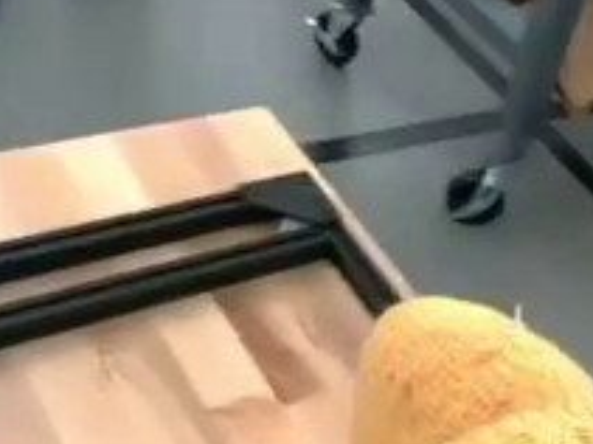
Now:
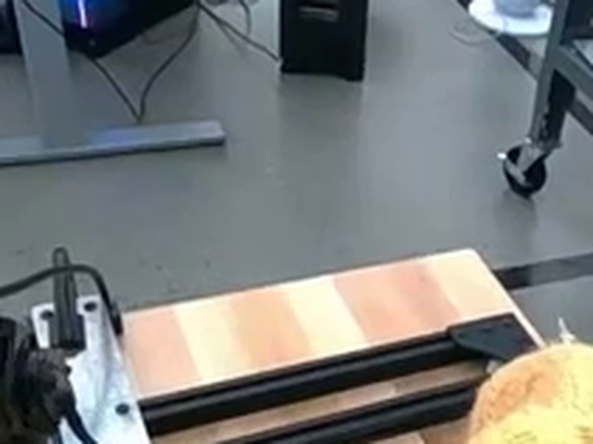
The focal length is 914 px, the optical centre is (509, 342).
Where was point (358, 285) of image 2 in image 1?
[139, 144]
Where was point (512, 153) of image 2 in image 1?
[322, 19]
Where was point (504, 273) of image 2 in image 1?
[315, 145]
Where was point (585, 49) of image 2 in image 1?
out of view
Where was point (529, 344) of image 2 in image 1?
[325, 202]
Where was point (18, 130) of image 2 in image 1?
out of view
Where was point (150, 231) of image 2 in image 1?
out of view
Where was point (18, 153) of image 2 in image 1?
out of view
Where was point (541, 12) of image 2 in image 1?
out of view
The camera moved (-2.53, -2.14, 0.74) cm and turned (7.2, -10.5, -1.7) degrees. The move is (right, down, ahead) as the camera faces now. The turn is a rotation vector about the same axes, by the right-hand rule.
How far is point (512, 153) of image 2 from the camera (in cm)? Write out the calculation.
Same point in image 1: (322, 19)
Lens distortion: small
Without the rotation = (322, 19) rotated by (-7.2, 10.5, 1.7) degrees = (503, 146)
Shift in x = 503 − 512 = -9 px, too small to triangulate
Estimated depth ≈ 225.3 cm
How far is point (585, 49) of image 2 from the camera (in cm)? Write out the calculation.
Same point in image 1: out of view, so can't triangulate
Estimated depth ≈ 195.6 cm
